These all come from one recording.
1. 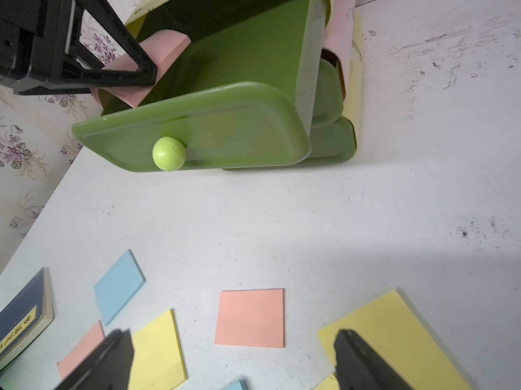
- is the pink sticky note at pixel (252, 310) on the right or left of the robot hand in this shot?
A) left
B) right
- B)
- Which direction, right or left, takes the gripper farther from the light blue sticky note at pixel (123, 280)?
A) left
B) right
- B)
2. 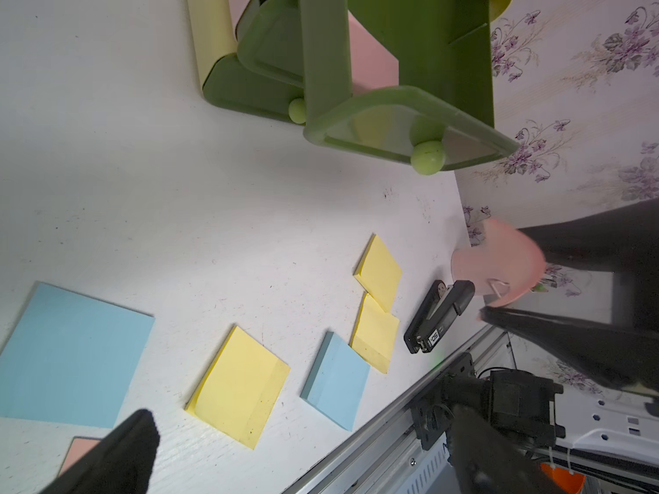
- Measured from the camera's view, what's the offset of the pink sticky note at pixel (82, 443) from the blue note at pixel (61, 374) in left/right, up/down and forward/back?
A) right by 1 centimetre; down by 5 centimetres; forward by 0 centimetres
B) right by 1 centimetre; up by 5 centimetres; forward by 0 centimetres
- A)
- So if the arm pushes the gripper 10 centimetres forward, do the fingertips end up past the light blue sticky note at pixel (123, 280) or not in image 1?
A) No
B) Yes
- A)
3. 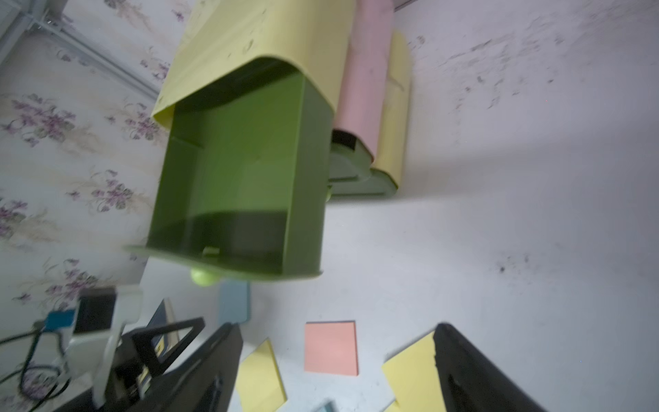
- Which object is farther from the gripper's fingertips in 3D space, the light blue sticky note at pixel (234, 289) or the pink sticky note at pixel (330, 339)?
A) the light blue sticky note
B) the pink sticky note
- A)
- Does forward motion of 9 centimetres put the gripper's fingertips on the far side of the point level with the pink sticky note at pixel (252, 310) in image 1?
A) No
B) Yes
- A)
